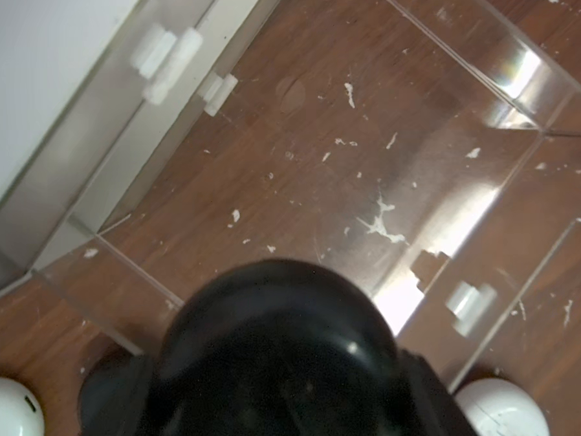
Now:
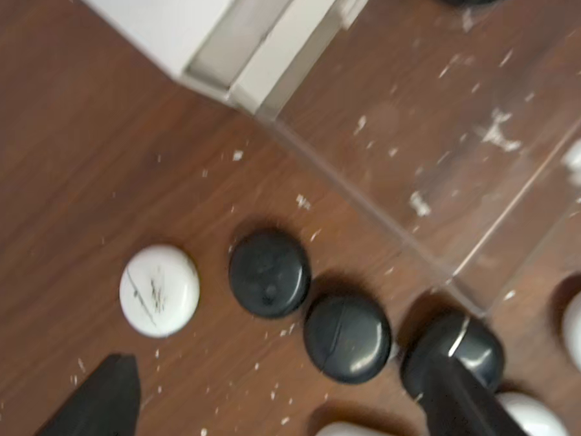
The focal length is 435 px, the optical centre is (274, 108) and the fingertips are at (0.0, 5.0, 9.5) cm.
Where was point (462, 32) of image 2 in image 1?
[345, 110]
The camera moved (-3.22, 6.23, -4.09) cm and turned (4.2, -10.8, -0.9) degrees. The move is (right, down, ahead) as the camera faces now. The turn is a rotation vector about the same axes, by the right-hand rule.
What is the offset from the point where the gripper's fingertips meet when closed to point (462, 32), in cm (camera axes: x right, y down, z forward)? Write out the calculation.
Match in image 1: (345, 110)
Lens distortion: small
Corrected for the turn = (345, 110) rotated by (-4.2, 10.8, 0.9) degrees = (433, 145)
Disparity in y = 145 - 32 = 113 px
Pixels from centre = 145 - 108 = 37 px
Depth = (focal length * move down - pixels from centre * move ahead) / disparity = (435 * 6.23 - 37 * (-4.09)) / 113 = (2710.05 - (-151.33)) / 113 = 2861.38 / 113 = 25.3 cm
Right of the camera ~ 10.9 cm
Down from the camera ~ -4.2 cm
Offset = (right, down, depth) - fingertips = (10.9, -4.2, 25.3) - (0.0, 5.0, 9.5) = (10.9, -9.2, 15.8) cm
Between the fingers? no
